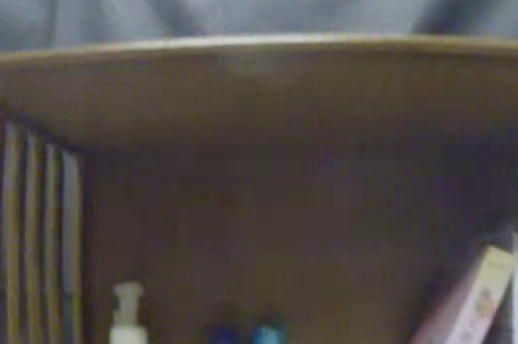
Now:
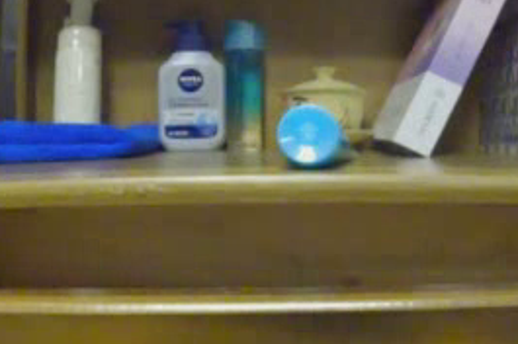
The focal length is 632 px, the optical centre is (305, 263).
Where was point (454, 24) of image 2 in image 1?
out of view
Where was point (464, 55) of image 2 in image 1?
out of view
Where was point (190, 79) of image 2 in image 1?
out of view
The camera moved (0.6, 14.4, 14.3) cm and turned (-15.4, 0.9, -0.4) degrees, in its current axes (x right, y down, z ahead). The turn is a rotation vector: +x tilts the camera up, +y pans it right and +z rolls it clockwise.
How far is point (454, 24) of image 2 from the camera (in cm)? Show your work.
In image 1: out of view, so can't triangulate
Estimated depth ≈ 41.4 cm
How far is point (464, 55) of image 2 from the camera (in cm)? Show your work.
In image 1: out of view, so can't triangulate
Estimated depth ≈ 41.8 cm
